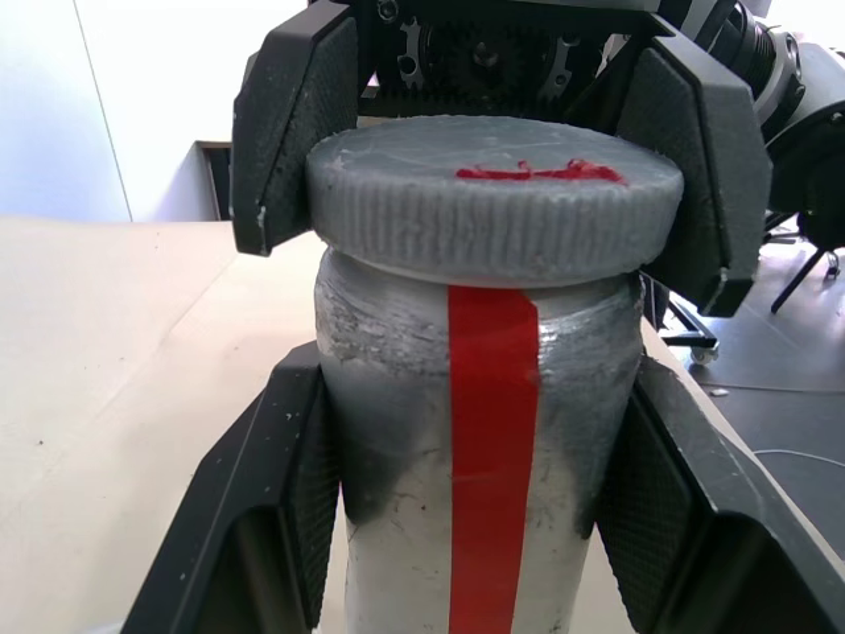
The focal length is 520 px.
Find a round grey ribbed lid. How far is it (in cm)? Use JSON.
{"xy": [391, 201], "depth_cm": 5.6}
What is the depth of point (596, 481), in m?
0.07
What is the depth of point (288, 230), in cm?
6.6
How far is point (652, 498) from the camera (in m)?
0.07
